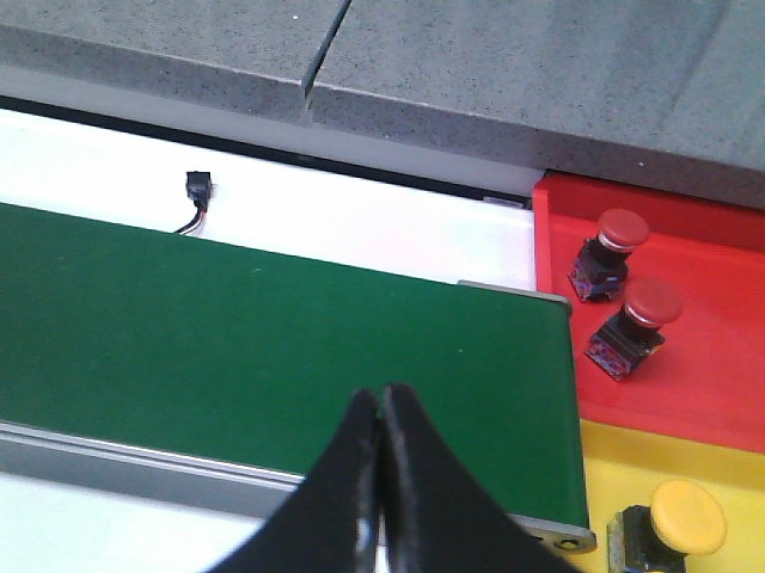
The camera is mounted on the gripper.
Query: When a scanner sweeps this picture from top to bottom, does it reach the red button at pixel (652,301) earlier than the yellow button at pixel (686,516)?
Result: yes
Query: Someone directly behind the camera, looking where it looks, wants to face the yellow button at pixel (686,516). Should they turn left or right?
Result: right
Query: Is there more horizontal room between the red tray at pixel (697,390) and the left edge of the photo than between it and the right edge?
Result: yes
Query: Going from the top of the image toward the bottom, which do you get to later: the red button at pixel (652,301) or the yellow button at pixel (686,516)?
Result: the yellow button
